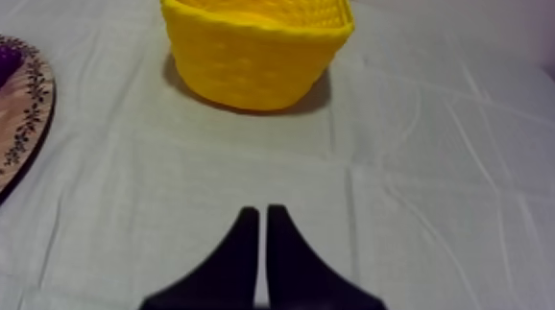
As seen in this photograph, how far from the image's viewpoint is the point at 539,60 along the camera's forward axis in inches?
26.17

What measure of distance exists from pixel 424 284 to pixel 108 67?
0.384 metres

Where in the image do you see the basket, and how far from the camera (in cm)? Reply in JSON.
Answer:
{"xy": [252, 63], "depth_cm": 31.4}

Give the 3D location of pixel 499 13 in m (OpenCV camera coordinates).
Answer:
(0.439, -0.277, 0.603)

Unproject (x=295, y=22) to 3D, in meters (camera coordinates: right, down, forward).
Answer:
(0.023, -0.175, 0.472)

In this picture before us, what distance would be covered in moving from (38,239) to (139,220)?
0.279 ft

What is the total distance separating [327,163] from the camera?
0.352 metres

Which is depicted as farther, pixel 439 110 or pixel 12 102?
pixel 439 110

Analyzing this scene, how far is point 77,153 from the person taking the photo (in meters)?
0.298

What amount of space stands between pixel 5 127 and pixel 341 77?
1.251 ft

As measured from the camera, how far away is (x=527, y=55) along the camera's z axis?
2.163 feet

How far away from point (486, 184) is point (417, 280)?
17.1 centimetres

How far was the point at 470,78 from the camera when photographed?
1.742 feet

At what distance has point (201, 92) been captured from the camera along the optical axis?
0.359 metres

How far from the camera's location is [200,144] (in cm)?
33.4

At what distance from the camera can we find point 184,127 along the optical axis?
34.3cm

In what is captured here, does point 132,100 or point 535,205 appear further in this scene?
point 535,205

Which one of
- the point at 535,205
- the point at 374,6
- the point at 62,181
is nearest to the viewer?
the point at 62,181
